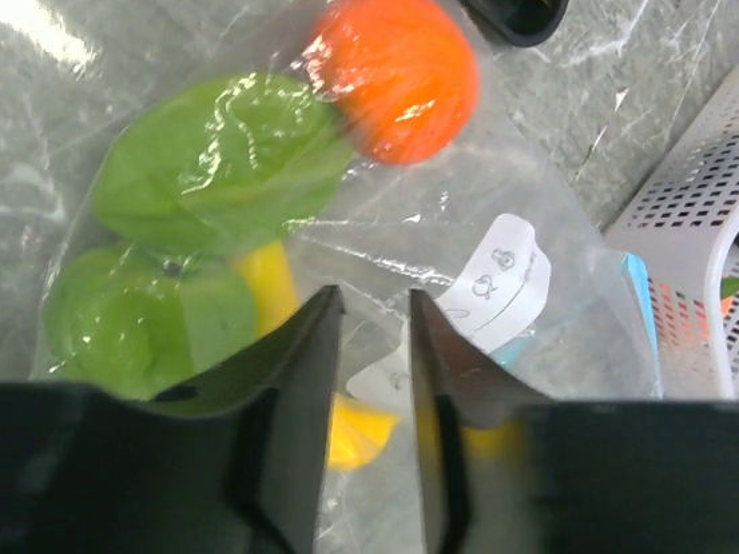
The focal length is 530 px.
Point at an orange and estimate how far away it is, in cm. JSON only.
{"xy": [392, 59], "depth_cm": 19.1}
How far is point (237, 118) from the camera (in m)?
0.187
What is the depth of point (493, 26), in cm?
27.8
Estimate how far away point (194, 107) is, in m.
0.184
